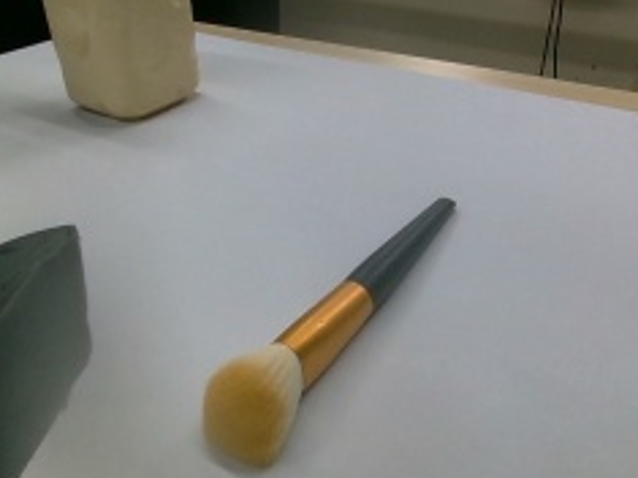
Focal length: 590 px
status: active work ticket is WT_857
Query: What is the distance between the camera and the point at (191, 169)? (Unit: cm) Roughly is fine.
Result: 35
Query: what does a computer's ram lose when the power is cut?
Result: the data stored in it
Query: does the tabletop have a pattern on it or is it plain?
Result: the tabletop looks plain, with no pattern on it.
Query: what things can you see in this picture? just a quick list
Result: brush, table, cream-coloured object, dark grey gripper finger, thin dark cables
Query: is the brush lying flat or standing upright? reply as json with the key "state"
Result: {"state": "lying flat"}
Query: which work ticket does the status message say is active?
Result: the active work ticket is WT_857.
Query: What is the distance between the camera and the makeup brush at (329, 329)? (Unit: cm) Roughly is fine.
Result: 21
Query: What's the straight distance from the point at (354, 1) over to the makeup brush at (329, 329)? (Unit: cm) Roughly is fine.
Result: 157
